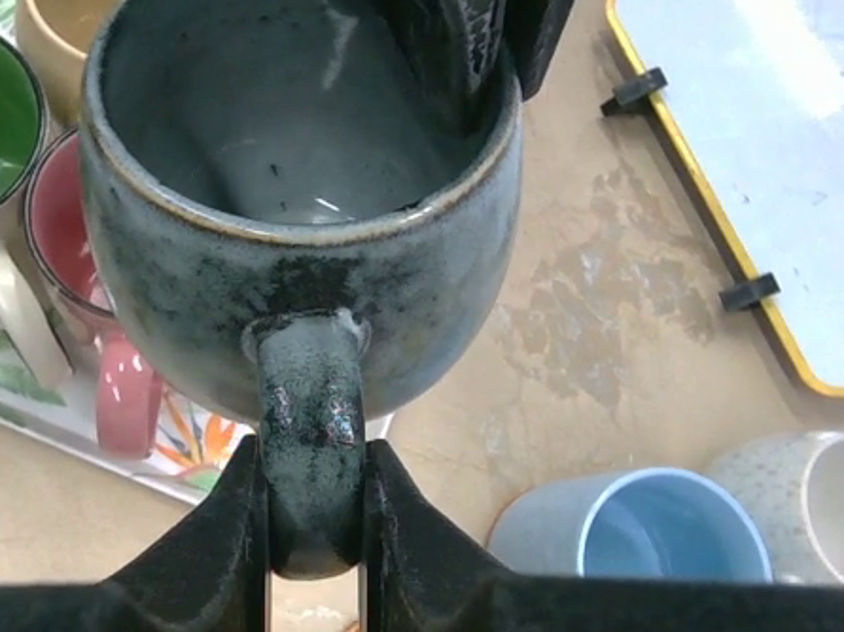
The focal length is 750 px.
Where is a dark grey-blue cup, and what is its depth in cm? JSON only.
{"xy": [301, 245], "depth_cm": 11.9}
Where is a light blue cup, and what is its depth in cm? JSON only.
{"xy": [655, 523], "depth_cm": 37.0}
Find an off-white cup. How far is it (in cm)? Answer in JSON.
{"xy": [831, 496], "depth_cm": 36.9}
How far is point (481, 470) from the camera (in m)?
0.401
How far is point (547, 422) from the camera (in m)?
0.417
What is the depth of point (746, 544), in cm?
31.9
